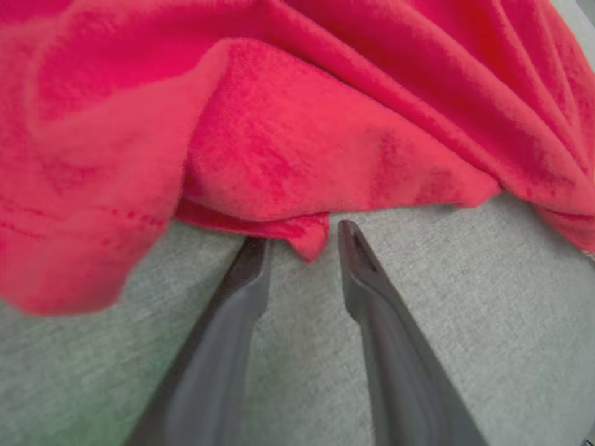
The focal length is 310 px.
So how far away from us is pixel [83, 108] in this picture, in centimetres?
The z-distance from the camera to pixel [83, 108] is 8.0 centimetres.
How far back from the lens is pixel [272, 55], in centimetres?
Pixel [272, 55] has a depth from the camera of 10.0 centimetres.
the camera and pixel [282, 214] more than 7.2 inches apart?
no
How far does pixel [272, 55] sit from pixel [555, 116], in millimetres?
Pixel [555, 116] and pixel [272, 55] are 150 millimetres apart.
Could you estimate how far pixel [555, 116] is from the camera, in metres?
Measured from the camera, pixel [555, 116] is 0.150 metres away.
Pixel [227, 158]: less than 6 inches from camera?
yes
